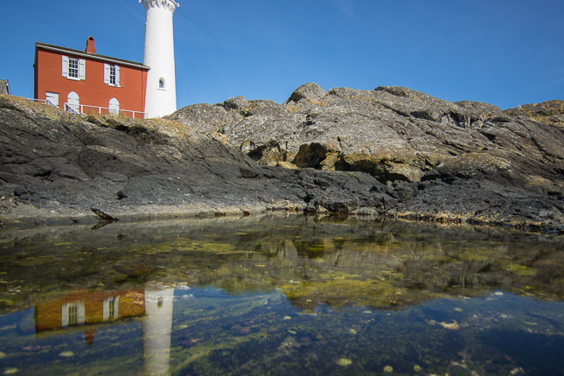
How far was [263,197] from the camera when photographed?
13.7m

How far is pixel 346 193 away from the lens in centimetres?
1455

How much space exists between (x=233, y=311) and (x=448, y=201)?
38.1 ft

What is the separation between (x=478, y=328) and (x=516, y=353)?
396 millimetres

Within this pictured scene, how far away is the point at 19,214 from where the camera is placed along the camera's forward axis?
7.93 m

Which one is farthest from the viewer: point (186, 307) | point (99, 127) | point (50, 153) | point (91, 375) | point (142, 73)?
point (142, 73)

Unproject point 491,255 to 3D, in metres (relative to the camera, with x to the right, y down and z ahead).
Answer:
(3.30, 1.07, 5.43)

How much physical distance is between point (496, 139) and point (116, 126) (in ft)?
61.5

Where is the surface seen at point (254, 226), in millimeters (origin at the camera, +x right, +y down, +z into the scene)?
(-683, 967, 8589)

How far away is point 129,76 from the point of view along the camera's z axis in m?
21.7

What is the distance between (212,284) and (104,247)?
252 cm

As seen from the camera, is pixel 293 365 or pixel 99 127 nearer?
pixel 293 365

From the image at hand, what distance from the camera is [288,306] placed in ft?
10.0

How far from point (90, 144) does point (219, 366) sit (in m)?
11.7

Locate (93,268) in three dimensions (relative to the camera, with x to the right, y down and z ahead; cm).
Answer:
(-215, 93, 399)

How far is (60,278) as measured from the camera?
3.58 m

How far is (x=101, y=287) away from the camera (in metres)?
3.33

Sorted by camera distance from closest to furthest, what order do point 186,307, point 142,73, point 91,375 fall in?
point 91,375, point 186,307, point 142,73

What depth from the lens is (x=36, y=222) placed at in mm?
7917

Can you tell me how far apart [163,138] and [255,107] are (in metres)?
9.69

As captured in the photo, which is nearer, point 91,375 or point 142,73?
point 91,375

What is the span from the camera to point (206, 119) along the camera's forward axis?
2168cm

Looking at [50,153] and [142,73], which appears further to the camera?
[142,73]
